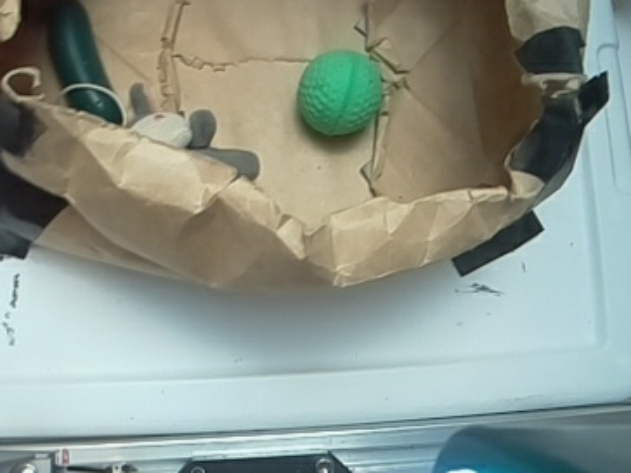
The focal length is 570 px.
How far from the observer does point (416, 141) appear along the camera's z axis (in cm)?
31.8

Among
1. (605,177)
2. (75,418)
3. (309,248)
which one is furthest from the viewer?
(605,177)

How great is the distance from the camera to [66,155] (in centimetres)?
17.8

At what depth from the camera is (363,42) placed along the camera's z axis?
32.2 centimetres

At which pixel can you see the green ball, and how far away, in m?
(342, 90), 0.280 m

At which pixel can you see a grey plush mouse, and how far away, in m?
(172, 125), 0.262 m

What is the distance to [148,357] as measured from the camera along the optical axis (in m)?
0.278

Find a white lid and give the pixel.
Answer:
[240,349]

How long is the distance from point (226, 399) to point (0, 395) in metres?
0.116

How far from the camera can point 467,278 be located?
0.315 metres

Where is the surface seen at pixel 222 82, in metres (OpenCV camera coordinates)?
(-0.048, -0.082, 0.306)

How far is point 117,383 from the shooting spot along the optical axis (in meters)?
0.273

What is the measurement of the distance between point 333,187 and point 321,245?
0.118m

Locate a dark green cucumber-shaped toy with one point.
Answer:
[80,52]

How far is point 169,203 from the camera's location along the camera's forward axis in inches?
7.00

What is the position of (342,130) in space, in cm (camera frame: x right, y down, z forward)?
(1.3, -5.1, 29.0)

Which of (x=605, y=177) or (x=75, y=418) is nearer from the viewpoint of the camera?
(x=75, y=418)

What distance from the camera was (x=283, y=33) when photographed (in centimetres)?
31.5

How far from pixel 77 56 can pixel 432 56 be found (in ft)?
0.614

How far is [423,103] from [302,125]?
0.065 metres

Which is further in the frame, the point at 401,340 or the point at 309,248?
the point at 401,340

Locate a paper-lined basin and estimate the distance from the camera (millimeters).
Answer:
(189, 226), 185 millimeters
